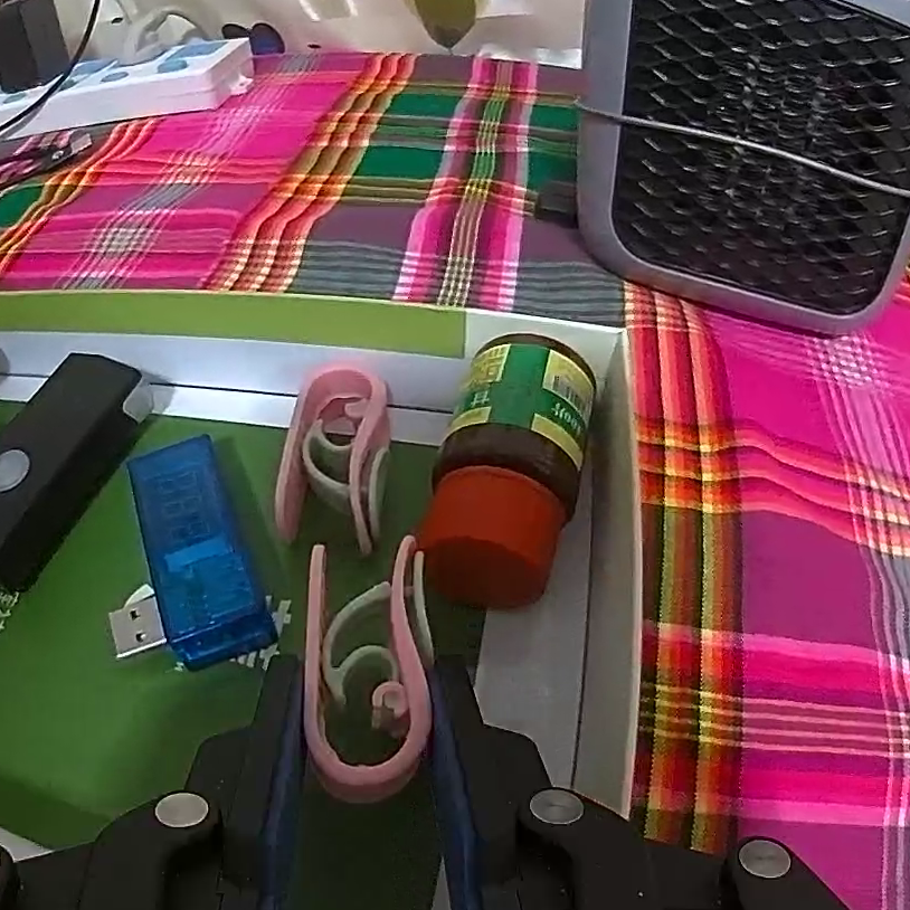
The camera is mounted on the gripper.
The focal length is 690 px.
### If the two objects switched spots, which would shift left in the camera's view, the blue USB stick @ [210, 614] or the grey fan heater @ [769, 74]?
the grey fan heater

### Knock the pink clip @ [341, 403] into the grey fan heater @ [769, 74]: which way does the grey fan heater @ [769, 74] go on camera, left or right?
right

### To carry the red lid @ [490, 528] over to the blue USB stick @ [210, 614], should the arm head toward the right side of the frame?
no

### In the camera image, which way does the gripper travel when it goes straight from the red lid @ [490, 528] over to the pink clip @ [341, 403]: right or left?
left

